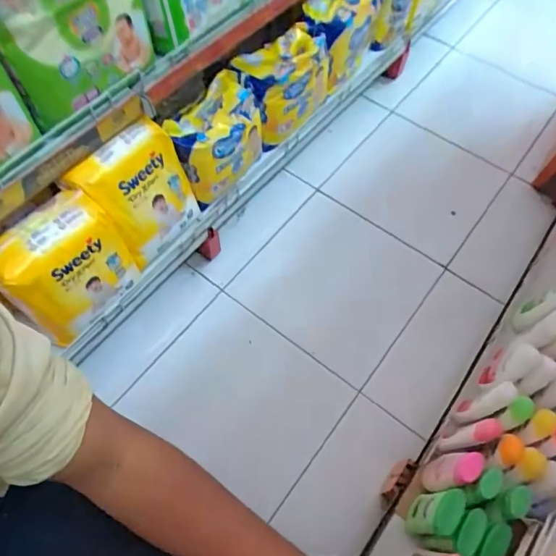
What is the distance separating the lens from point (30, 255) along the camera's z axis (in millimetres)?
705

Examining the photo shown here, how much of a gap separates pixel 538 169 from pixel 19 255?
1.273 meters

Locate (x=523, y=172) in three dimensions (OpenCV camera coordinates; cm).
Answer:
(70.5, -30.2, 132.6)

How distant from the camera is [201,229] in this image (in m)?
1.019

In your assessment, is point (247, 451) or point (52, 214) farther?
point (247, 451)

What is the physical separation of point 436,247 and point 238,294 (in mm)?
711

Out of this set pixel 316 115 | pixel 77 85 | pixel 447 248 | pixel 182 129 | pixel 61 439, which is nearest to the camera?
pixel 61 439

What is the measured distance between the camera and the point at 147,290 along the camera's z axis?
3.162 ft

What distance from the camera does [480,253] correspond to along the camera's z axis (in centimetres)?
137.6

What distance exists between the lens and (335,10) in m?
1.039

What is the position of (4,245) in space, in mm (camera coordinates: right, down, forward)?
(-407, -48, 689)

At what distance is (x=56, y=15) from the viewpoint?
1.863ft

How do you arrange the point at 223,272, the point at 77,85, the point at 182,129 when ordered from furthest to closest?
the point at 223,272 > the point at 182,129 > the point at 77,85

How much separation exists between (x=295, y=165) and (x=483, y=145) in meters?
0.727

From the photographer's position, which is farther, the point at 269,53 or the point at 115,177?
the point at 269,53

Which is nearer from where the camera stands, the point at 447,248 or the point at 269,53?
the point at 269,53

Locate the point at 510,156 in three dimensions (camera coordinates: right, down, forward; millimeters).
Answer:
(768, -402, 1524)

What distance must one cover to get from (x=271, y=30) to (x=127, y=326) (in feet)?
2.203

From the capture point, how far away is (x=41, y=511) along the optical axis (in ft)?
1.350

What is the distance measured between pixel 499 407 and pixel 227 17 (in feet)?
2.605

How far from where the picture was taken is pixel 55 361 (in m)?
0.340

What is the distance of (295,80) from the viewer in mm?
976

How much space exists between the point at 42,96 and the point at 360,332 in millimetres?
789
